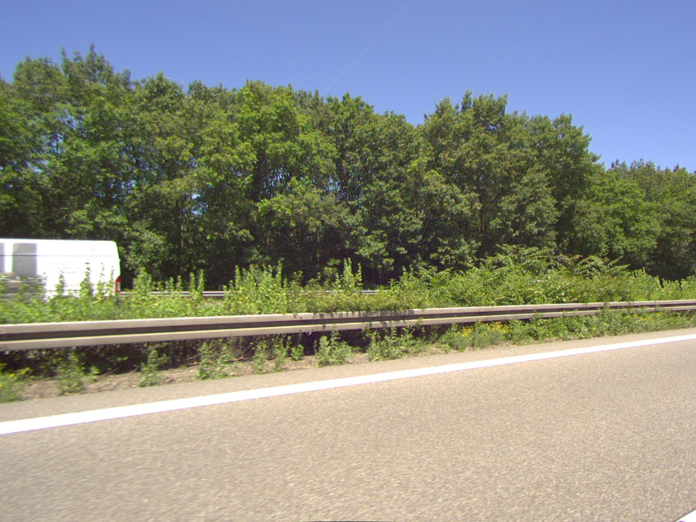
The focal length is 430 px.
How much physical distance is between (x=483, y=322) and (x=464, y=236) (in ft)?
116

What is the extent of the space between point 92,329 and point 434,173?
1534 inches

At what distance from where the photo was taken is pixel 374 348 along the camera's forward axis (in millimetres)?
7139

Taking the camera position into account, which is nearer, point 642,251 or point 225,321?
point 225,321

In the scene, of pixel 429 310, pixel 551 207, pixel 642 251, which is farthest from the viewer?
pixel 642 251

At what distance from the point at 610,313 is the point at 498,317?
10.6 feet

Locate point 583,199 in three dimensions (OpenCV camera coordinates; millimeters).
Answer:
(25394, -6429, 46291)

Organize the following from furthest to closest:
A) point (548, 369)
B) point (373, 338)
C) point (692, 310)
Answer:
point (692, 310), point (373, 338), point (548, 369)

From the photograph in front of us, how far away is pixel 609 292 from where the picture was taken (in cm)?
1170

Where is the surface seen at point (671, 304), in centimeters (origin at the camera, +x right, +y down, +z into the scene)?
(996, 128, 1315)

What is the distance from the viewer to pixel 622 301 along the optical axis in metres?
11.8

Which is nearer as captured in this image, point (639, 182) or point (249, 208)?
point (249, 208)

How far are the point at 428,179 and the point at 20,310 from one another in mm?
38057

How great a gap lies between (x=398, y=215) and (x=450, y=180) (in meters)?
10.1

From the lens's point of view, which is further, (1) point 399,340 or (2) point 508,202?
(2) point 508,202

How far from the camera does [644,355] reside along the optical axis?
24.4ft

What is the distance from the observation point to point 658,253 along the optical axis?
219 feet

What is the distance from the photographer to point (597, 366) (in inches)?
255

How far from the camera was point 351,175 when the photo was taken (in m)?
42.2

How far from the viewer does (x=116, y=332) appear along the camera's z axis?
554cm

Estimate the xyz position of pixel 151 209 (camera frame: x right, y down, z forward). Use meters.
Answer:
(-18.50, -4.69, 40.41)

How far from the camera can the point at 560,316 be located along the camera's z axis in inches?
405

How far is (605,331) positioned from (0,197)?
110 feet
